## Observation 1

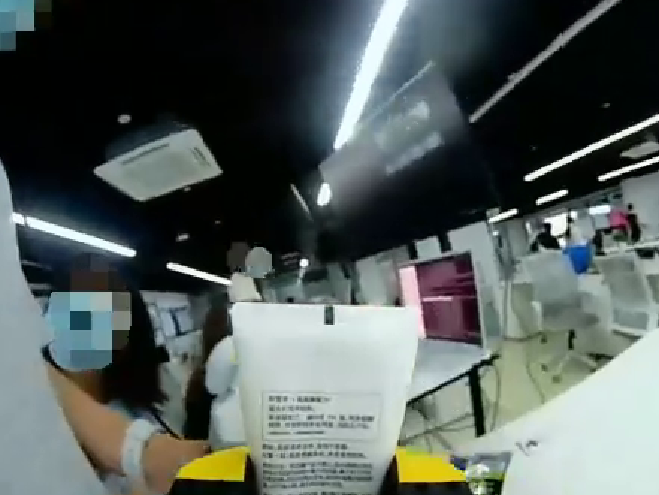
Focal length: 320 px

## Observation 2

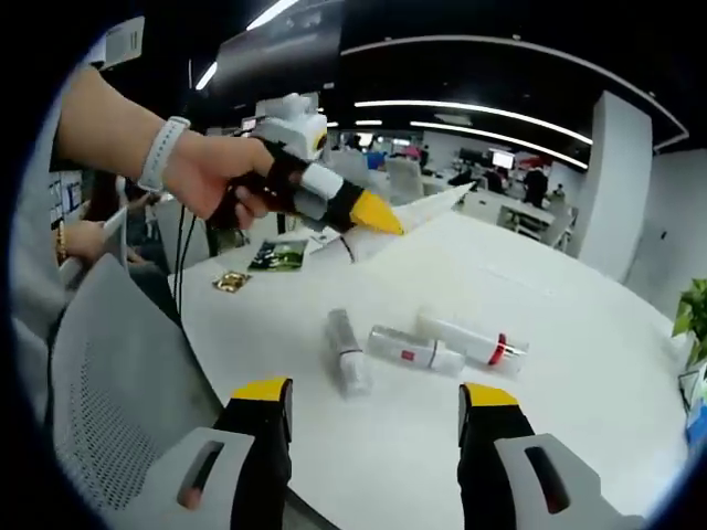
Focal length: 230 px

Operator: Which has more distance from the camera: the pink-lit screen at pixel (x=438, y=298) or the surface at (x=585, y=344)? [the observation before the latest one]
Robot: The surface at (x=585, y=344)
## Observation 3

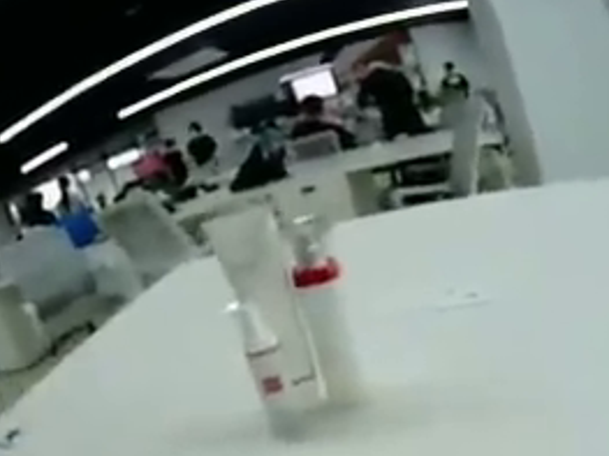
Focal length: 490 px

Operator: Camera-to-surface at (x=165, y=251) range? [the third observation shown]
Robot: 206.9 centimeters
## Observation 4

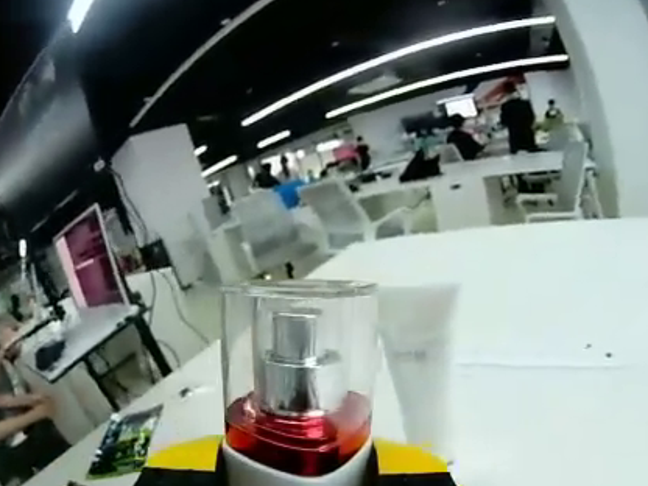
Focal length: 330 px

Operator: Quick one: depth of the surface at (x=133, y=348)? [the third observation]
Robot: 73.8 centimeters
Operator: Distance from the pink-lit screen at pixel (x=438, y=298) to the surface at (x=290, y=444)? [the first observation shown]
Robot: 75.6 centimeters
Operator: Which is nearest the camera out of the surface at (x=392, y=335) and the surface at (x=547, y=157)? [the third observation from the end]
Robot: The surface at (x=392, y=335)
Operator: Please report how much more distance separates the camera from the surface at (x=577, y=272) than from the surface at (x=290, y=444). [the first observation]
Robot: 202.3 centimeters
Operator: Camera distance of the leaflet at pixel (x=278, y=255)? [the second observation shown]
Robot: 49.1 centimeters
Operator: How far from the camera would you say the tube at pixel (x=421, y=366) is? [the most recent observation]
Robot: 19.1 centimeters
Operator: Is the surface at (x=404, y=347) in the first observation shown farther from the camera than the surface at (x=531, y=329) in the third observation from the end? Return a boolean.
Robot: False
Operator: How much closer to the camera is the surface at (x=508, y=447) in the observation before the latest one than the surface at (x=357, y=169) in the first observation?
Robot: 59.3 centimeters
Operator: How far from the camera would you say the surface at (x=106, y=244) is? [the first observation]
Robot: 358.8 centimeters
